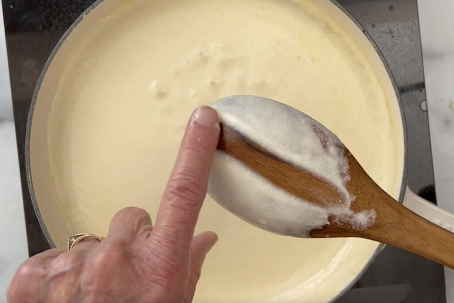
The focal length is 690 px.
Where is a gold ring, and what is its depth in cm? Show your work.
Position in the image: (80, 238)
Endpoints: (68, 242), (101, 237)
Apparent span = √((101 − 68)² + (242 − 237)²) = 33 px
Actual span ≈ 2.0 cm
Depth = focal length × actual span / apparent span = 690 × 2.0 / 33 = 41.8 cm
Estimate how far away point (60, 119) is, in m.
0.506
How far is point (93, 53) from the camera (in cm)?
50.7
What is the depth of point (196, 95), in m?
0.494
